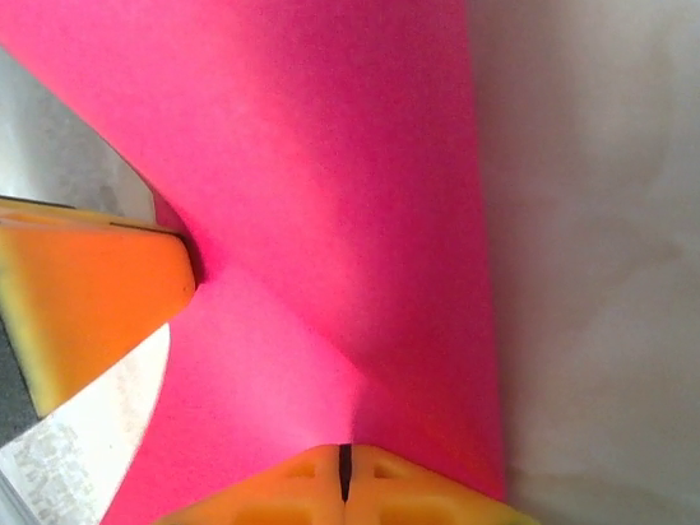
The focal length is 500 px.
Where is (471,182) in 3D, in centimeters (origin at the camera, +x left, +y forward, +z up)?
(-1.5, 6.1, 1.0)

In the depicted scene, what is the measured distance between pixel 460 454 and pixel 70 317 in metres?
0.071

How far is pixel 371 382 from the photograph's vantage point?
3.25 inches

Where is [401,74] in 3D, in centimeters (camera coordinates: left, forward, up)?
(-0.6, 6.2, 2.3)

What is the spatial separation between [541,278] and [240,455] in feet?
0.309

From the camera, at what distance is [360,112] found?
0.067 m

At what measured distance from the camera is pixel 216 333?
11.7cm

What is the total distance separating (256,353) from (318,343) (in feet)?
0.074

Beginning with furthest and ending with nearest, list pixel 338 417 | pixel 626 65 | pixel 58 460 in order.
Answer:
1. pixel 58 460
2. pixel 338 417
3. pixel 626 65

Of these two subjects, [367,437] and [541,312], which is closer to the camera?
[541,312]

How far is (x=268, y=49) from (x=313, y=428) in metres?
0.070

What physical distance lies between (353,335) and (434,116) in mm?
37

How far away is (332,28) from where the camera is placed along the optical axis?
0.065m

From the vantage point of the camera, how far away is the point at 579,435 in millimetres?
62

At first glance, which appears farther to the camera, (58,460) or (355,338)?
(58,460)

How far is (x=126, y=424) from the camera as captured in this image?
0.183 metres

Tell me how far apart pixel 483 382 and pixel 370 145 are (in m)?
0.035

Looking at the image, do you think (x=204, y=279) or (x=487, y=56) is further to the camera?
(x=204, y=279)

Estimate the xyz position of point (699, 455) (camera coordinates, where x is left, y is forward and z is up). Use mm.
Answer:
(-38, 54, -21)

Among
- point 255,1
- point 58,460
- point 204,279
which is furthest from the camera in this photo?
point 58,460

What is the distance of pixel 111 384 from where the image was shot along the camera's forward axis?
182 mm

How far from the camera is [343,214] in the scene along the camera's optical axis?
0.074 m

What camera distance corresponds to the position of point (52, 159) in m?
0.158
